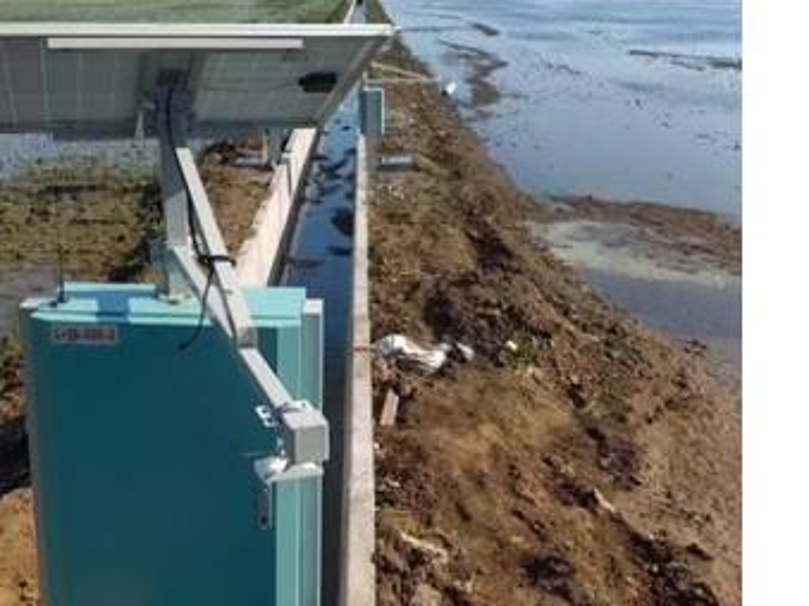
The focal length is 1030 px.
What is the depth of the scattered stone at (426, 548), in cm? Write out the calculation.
Edge pixels: (398, 532), (447, 560)
Real size: about 28.0 cm
Apparent size = sqrt((447 - 398)^2 + (560 - 532)^2) = 56 px
Depth = focal length * real size / apparent size = 1030 * 28.0 / 56 = 515.0 cm
